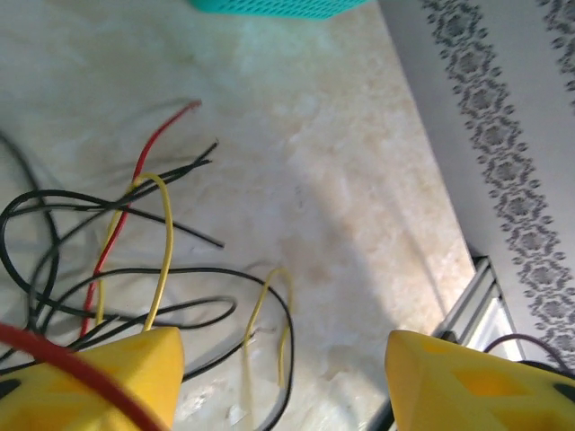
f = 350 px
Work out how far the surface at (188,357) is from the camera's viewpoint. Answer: 0.229 m
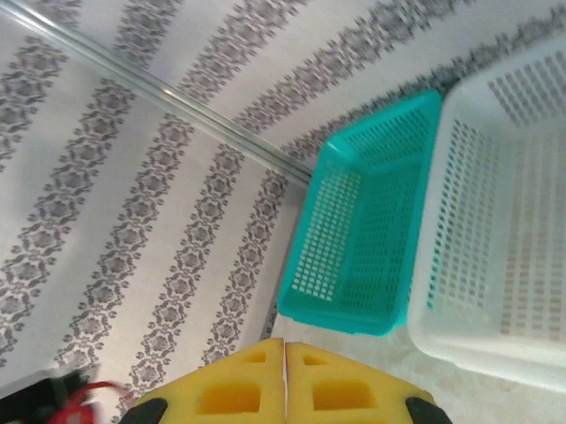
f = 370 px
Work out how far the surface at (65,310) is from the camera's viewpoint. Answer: 0.653 m
